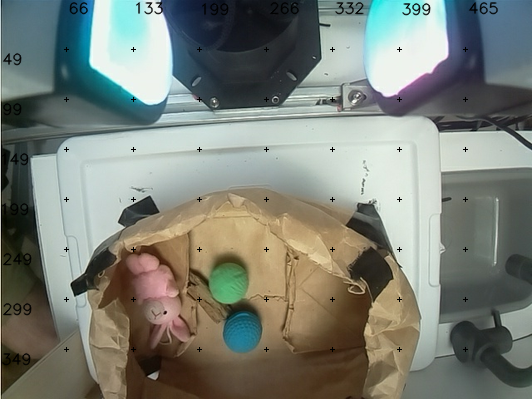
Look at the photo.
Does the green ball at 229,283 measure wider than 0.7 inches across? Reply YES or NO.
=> YES
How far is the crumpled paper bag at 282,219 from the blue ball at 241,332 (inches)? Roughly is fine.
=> approx. 6 inches
